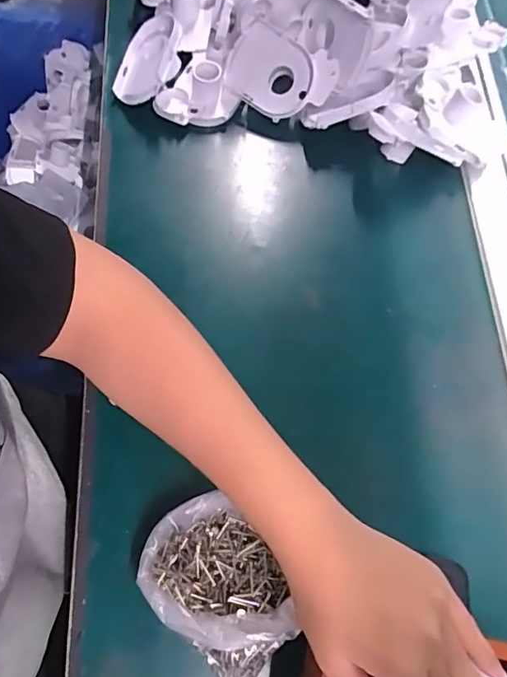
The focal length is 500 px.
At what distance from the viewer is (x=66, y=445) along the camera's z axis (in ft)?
1.846

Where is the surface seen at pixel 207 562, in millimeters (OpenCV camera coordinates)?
(-31, 152, 323)

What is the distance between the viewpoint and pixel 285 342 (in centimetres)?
44.1

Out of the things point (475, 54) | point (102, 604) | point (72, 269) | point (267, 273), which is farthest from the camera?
point (475, 54)

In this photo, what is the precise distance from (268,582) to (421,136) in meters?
0.392

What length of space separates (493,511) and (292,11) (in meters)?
0.468

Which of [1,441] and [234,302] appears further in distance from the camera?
[234,302]

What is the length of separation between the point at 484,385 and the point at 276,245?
213 millimetres

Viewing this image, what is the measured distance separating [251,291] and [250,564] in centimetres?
23.4

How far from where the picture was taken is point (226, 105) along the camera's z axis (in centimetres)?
51.4

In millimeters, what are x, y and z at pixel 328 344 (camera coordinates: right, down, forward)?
(62, 8, 442)

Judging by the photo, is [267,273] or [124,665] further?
[267,273]

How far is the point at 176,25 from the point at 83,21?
0.311 metres

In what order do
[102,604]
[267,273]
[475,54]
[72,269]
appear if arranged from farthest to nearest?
1. [475,54]
2. [267,273]
3. [102,604]
4. [72,269]

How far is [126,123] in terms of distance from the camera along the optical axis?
503 millimetres

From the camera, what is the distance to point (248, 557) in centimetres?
32.8

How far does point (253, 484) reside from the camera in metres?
0.282

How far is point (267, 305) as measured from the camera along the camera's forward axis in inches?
17.96

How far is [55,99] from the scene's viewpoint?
766 mm

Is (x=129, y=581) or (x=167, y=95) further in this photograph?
(x=167, y=95)

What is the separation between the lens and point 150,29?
0.516 m

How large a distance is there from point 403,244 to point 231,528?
309 millimetres

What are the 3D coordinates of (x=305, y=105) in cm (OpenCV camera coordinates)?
(4.6, -21.8, 51.4)
